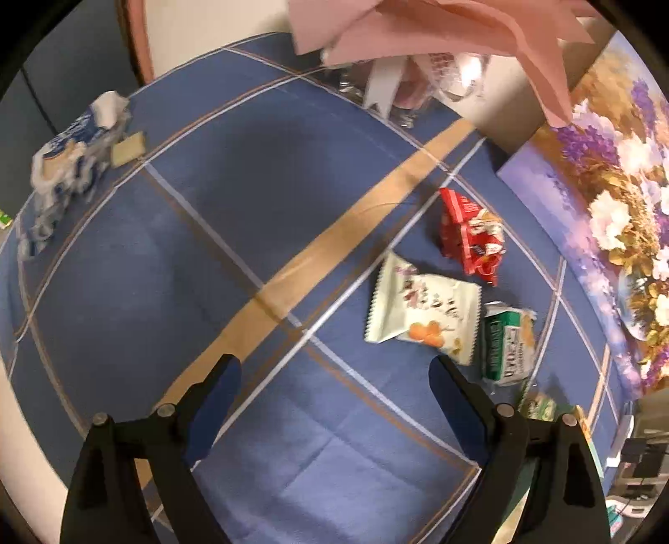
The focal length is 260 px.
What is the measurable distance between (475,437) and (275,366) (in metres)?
0.13

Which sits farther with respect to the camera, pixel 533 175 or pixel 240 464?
pixel 533 175

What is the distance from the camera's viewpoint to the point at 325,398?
6.34 inches

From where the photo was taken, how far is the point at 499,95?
8.91 inches

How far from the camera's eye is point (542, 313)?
0.22 meters

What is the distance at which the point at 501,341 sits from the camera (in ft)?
0.55

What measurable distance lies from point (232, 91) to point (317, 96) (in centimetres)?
10.8

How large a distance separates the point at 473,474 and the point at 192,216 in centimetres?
32.7

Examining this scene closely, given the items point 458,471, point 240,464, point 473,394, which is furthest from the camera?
point 458,471

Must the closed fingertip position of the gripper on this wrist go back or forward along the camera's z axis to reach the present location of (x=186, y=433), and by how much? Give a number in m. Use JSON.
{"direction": "back", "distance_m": 0.073}

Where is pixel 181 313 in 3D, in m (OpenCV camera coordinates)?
(-0.108, 0.019, 0.159)

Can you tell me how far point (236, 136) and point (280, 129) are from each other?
0.148ft

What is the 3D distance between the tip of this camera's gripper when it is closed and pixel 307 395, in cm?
5.0

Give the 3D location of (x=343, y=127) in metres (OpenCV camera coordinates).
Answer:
(0.010, -0.169, 0.234)

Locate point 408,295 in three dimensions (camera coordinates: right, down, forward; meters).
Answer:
(0.051, 0.006, 0.171)

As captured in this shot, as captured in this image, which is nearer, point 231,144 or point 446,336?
point 446,336

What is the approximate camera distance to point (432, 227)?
0.705 ft

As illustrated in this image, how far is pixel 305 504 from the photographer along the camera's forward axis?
0.13 meters

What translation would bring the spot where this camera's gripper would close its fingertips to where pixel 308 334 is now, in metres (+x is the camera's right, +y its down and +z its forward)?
(-0.017, -0.003, 0.041)

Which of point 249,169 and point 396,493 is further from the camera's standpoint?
point 249,169

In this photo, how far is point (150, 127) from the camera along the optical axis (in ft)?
0.66

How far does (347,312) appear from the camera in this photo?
0.591 feet

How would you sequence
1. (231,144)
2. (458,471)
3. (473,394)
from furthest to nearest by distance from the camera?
(231,144) > (458,471) > (473,394)

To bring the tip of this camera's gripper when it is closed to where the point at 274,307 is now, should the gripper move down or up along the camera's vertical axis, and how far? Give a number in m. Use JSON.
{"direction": "up", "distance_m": 0.021}

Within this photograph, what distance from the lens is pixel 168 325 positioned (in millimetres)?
154

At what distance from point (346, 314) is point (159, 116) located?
0.32 m

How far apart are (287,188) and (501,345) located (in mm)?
216
